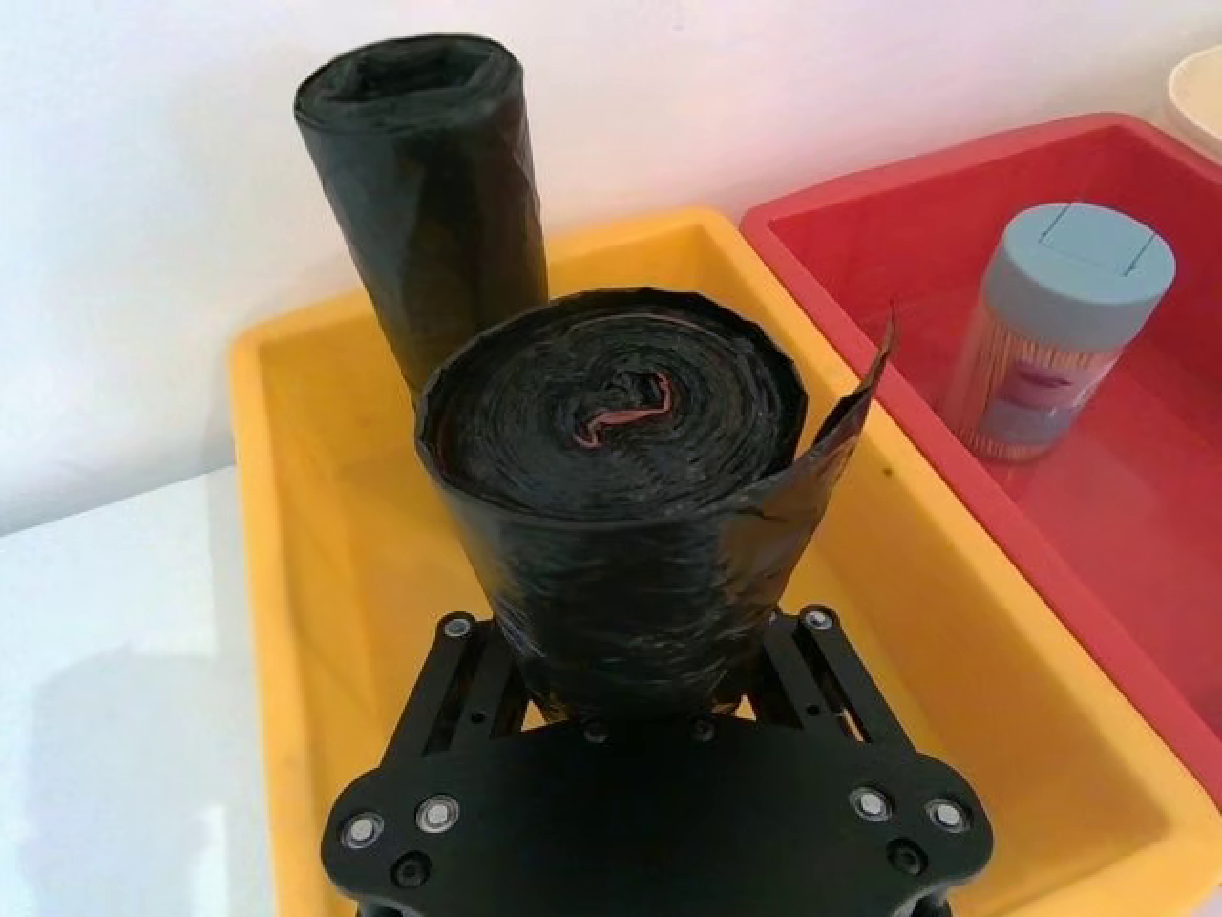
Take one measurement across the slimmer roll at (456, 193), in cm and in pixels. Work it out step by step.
Actual size ≈ 4.6 cm
Opposite edges: (346, 240), (532, 161)
Size in the image = √((532 − 346)² + (240 − 161)²) = 202 px
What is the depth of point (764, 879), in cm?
9.5
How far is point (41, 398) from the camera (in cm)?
26.5
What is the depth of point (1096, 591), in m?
0.249
